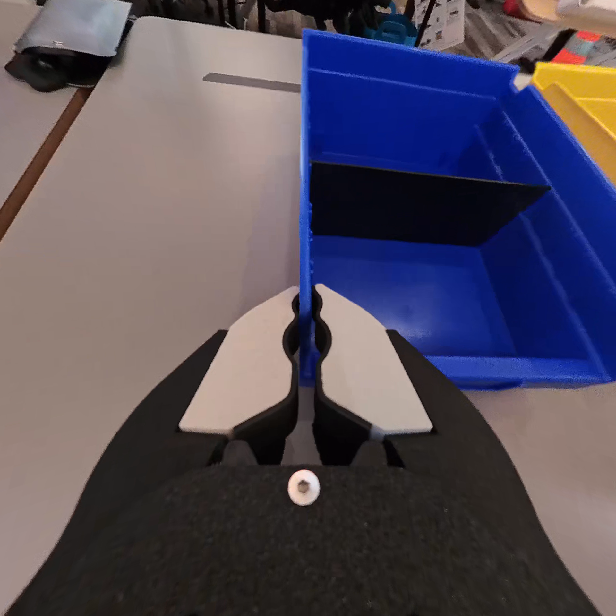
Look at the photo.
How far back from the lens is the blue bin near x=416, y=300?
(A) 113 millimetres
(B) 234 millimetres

(B)

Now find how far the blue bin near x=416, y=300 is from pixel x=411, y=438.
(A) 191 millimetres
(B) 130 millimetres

(A)

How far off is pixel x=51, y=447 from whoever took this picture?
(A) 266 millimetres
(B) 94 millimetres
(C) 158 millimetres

(C)

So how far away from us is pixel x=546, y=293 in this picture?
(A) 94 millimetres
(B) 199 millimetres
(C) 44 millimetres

(B)

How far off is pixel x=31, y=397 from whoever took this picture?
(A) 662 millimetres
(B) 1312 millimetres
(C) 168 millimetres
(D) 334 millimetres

(C)

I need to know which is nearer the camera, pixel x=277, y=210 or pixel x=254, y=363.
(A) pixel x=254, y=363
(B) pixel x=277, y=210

(A)

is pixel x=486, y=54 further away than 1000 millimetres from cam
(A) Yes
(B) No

(A)

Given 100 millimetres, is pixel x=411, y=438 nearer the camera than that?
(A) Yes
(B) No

(A)

